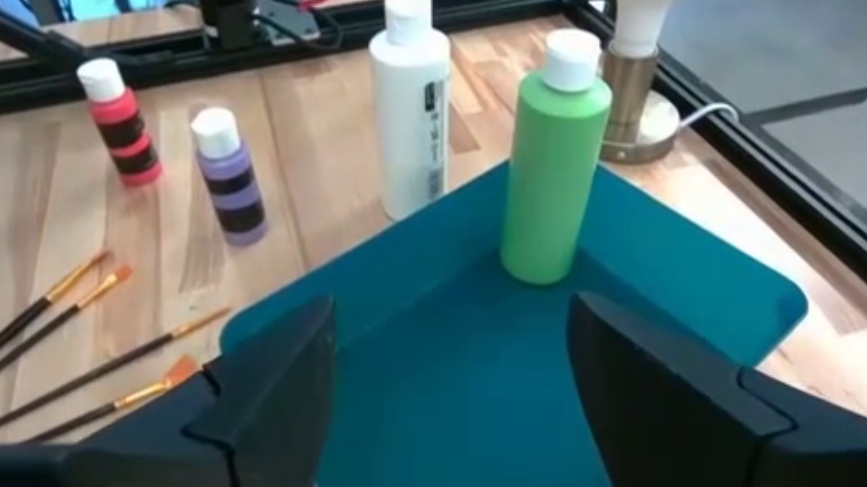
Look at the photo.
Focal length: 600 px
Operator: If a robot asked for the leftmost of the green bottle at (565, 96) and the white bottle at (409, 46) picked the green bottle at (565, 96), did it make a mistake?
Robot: yes
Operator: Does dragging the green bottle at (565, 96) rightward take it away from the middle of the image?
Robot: yes
